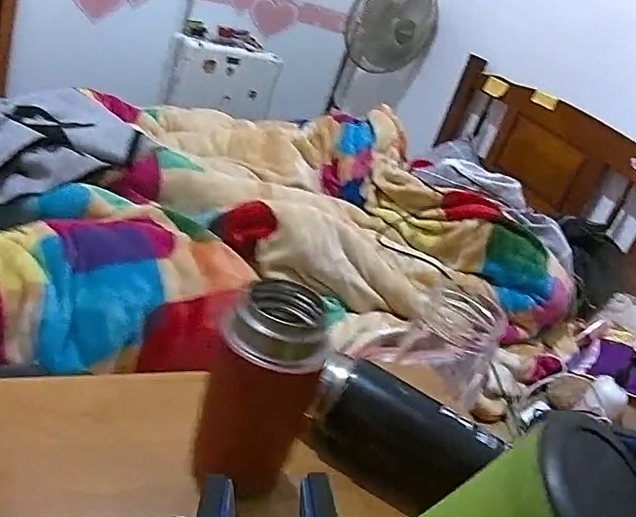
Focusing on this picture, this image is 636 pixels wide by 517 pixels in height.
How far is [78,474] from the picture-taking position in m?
0.264

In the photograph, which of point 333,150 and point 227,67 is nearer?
point 333,150

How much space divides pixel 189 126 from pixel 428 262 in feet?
2.075

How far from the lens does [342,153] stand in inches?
43.13

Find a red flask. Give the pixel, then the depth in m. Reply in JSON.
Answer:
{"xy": [256, 398], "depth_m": 0.251}

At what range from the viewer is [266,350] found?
243mm

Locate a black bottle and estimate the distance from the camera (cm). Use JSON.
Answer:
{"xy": [398, 431], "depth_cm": 32.2}

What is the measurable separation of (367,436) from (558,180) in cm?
134.2

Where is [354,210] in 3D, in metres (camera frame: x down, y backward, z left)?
(-0.091, -0.972, -0.069)

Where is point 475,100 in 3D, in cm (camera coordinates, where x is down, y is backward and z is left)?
(-57.6, -171.5, -55.8)

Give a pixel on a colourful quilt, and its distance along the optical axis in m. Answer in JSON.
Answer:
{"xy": [5, 239], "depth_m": 0.493}

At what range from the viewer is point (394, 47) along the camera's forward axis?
184.1 centimetres

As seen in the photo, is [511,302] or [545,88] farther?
[545,88]

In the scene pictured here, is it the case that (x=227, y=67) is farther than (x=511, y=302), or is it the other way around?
(x=227, y=67)

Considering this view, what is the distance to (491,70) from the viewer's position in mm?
1691

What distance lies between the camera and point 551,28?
1.451 metres

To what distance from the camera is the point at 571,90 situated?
4.591 ft

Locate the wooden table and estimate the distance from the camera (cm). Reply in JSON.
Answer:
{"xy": [72, 423], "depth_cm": 29.8}

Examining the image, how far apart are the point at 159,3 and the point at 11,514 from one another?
2.128 metres

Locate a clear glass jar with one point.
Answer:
(448,339)

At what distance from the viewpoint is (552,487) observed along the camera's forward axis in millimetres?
108

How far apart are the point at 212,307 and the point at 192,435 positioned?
26.5cm
